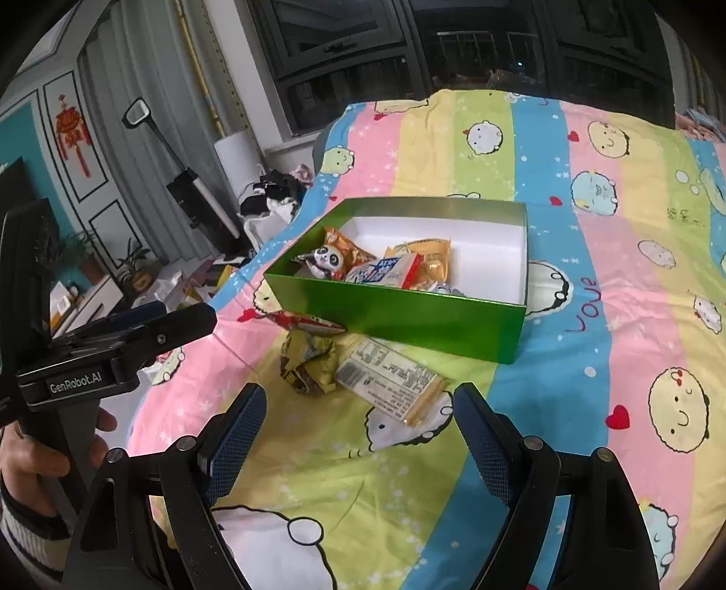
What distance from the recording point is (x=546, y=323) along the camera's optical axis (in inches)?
9.40

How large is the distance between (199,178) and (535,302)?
1.366 m

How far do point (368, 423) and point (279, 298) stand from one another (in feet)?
0.591

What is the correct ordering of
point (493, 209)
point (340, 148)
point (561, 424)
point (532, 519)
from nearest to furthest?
point (532, 519), point (561, 424), point (493, 209), point (340, 148)

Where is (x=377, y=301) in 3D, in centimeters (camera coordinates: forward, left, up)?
(24.3, -1.4, 0.8)

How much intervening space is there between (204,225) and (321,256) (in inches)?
44.49

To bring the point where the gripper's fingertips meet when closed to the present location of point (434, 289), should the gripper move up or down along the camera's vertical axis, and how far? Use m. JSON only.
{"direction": "up", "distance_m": 0.055}

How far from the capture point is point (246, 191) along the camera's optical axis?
3.280 feet

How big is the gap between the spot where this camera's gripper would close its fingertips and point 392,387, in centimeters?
10.2

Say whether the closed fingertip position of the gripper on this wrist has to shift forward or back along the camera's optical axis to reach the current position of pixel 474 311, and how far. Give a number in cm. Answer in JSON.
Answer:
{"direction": "forward", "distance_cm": 6.8}

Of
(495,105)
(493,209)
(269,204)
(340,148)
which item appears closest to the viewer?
(493,209)

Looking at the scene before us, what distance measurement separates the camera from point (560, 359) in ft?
0.671

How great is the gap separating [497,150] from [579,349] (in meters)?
0.415

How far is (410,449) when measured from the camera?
7.54 inches

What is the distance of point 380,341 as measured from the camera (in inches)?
11.17

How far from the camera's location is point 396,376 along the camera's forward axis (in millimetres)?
232

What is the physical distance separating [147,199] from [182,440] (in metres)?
2.156

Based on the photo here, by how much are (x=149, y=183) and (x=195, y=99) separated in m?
0.795

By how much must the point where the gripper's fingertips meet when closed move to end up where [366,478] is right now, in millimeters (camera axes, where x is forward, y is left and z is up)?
(54, -3, -89)

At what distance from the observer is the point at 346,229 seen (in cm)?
42.6

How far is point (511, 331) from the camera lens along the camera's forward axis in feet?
0.635

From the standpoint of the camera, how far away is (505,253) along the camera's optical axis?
33.3 cm

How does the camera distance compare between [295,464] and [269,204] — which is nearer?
[295,464]

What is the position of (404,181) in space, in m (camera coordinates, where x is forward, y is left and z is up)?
(0.520, -0.088, 0.261)

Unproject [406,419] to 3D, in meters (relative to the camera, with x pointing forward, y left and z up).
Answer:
(0.201, -0.035, -0.083)

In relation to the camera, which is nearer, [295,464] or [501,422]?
[501,422]

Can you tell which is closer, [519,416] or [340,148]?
[519,416]
